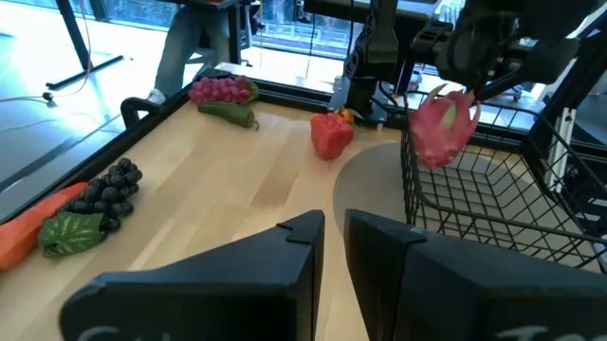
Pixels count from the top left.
Operator: An arrow drawn on the photo from the pink dragon fruit near 443,127 to the red pepper near 332,128 points which way horizontally, left or right?
Robot: Left
Operator: If the robot visits the red pepper near 332,128 first and then the pink dragon fruit near 443,127, which way does it travel between them, left or right?
Robot: Right
